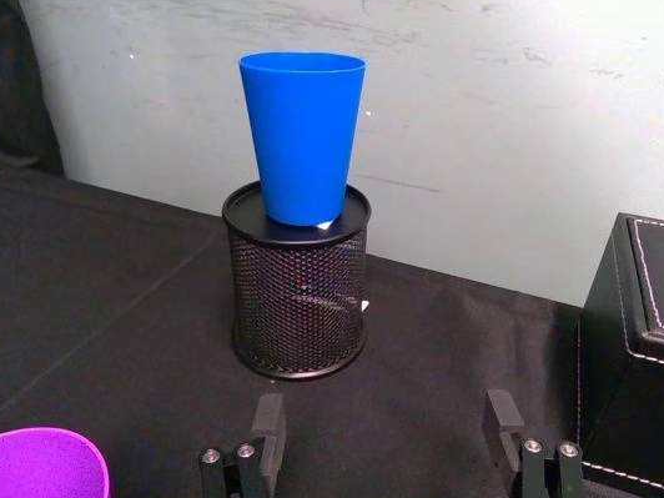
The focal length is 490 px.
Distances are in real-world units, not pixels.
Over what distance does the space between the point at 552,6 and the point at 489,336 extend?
36.7 centimetres

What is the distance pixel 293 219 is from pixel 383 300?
5.23 inches

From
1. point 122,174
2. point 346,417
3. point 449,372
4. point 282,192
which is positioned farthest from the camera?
point 122,174

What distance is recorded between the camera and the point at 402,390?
0.294 m

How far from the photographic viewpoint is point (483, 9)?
524 mm

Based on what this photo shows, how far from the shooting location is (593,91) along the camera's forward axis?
513 mm

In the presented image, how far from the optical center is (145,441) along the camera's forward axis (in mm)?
261

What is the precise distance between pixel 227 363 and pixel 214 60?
53.7 centimetres

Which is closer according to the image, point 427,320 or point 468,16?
point 427,320

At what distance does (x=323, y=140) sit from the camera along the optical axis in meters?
0.236

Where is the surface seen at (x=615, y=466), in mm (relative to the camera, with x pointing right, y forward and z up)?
(140, 235, -107)

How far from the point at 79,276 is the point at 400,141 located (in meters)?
0.414

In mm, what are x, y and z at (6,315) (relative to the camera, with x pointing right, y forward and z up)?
(-224, 343, -46)

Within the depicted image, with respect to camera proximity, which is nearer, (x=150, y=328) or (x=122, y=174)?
(x=150, y=328)

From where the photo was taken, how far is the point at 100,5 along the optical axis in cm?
75.5

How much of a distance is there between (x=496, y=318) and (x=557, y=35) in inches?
13.21

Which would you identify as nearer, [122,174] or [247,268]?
[247,268]

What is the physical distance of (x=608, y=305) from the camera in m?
0.261

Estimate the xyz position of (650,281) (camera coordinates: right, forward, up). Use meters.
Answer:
(0.154, 0.231, -0.016)

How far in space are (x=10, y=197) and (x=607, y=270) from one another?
531 mm

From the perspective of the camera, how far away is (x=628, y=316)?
0.715 feet

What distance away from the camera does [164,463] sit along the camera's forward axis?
250 mm

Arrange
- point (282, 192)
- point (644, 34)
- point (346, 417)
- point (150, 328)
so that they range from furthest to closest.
point (644, 34), point (150, 328), point (346, 417), point (282, 192)
